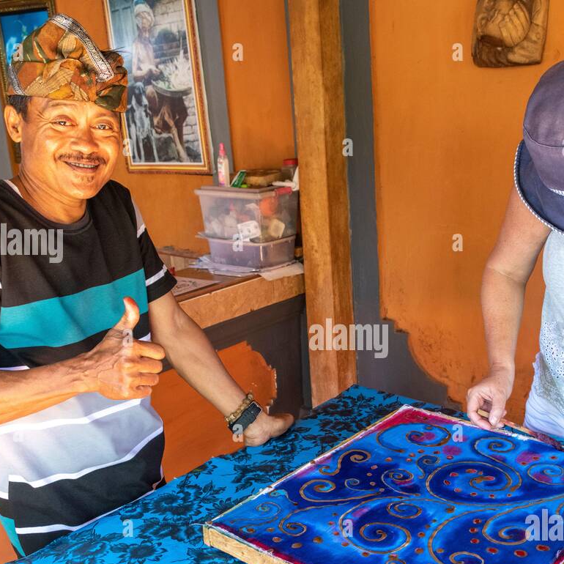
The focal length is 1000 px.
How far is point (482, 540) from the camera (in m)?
1.522
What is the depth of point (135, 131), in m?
3.688
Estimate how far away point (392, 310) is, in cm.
325.4
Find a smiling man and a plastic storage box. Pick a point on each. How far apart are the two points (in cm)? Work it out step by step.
Smiling man: pixel (58, 308), depth ~ 173.5 cm
Plastic storage box: pixel (249, 212), depth ~ 305.8 cm
Difference across the image ~ 42.9 cm
Depth difference = 305.8 - 173.5 = 132.3 cm
Total distance = sqrt(difference across the image**2 + depth difference**2) = sqrt(42.9**2 + 132.3**2) = 139.1 cm
